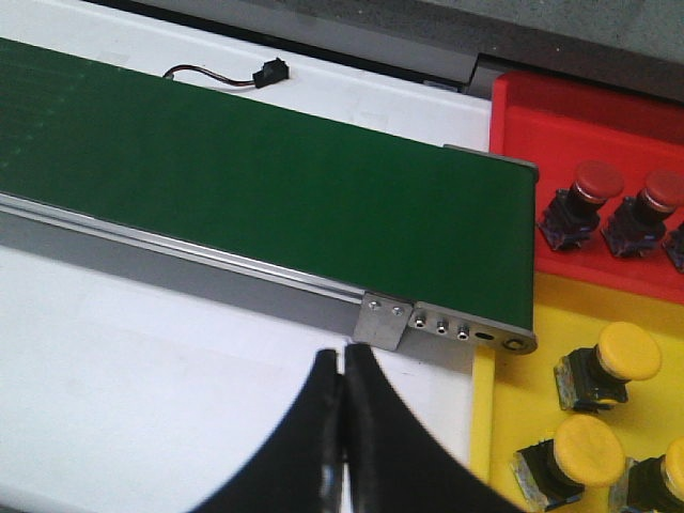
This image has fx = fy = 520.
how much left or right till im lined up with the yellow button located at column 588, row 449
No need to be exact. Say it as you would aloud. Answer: Thirteen centimetres to the right.
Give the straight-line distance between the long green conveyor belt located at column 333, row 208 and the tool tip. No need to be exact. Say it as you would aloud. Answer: Twenty-seven centimetres.
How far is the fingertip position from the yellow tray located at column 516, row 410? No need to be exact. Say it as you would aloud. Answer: Thirty centimetres.
